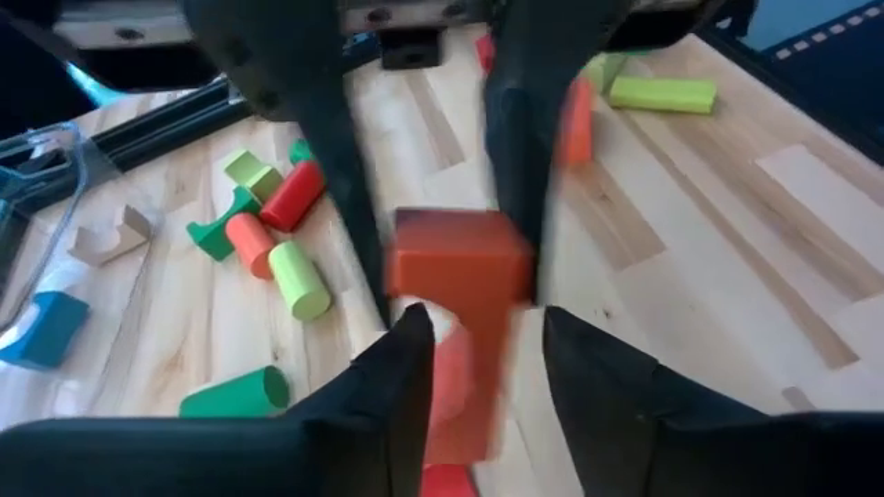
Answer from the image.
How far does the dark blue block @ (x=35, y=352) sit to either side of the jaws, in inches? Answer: 13.6 inches left
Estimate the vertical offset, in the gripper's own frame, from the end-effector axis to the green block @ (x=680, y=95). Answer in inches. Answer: 2.1 inches up
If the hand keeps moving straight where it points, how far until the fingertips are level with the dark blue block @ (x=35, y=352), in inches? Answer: 8.4 inches
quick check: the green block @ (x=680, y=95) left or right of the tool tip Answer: right
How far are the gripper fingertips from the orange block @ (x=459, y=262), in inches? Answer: 0.9 inches
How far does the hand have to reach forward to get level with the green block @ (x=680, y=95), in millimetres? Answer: 264 millimetres
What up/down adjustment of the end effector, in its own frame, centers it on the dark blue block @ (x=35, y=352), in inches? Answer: 5.7 inches down
